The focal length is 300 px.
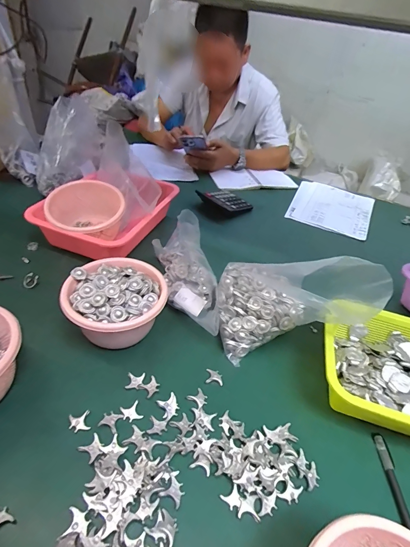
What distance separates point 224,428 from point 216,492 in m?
0.071

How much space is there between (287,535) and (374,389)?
21.7 centimetres

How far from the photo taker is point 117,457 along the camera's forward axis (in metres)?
0.346

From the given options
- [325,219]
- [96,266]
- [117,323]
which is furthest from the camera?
[325,219]

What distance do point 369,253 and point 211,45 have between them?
2.556 feet

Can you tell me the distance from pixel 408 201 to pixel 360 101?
2.023 ft

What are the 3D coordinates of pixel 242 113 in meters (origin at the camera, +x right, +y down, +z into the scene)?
(0.137, -0.584, 1.102)

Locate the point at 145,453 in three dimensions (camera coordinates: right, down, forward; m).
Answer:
(-0.070, 0.212, 0.355)

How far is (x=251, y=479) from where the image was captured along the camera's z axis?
0.342 meters

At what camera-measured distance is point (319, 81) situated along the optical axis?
1.632 metres

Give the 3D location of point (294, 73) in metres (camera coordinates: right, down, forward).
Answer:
(0.478, -1.064, 1.600)

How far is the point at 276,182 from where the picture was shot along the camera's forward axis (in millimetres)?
973

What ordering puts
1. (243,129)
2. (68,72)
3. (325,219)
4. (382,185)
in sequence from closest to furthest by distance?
(325,219), (243,129), (382,185), (68,72)

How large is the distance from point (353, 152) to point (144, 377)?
75.91 inches

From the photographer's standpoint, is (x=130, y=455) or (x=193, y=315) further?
(x=193, y=315)

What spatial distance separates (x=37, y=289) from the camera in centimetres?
53.8

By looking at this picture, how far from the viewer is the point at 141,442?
36.4 cm

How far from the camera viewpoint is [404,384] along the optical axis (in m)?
0.426

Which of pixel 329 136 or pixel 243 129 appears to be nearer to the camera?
pixel 243 129

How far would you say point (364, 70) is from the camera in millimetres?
1563

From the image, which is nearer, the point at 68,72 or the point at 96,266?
the point at 96,266

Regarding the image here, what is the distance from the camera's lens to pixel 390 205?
0.953 meters

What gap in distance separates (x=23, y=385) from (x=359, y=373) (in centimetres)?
46.8
